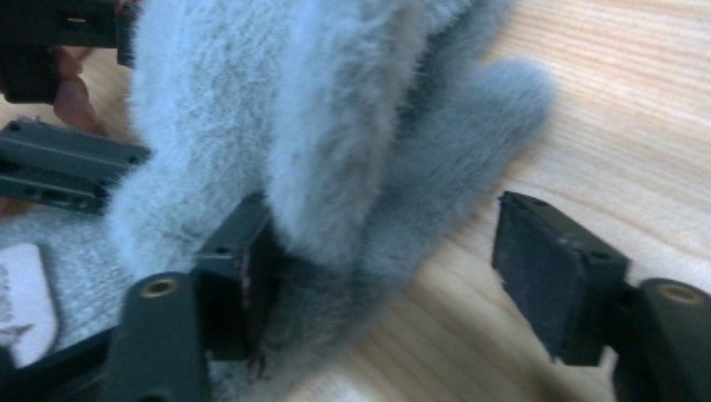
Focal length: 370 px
How much distance separates the camera from the mitten seen at (336, 143)? Reply in plain English.
Close to 3.0 inches.

How much distance separates the camera from the surface at (312, 215)? Reply in plain English.
Close to 3.3 inches.

How much distance separates the camera from the surface at (560, 76)? Reply in plain English.
Close to 4.8 inches.

How much distance separates the camera from the surface at (346, 104)? Reply in plain English.
Close to 2.9 inches.

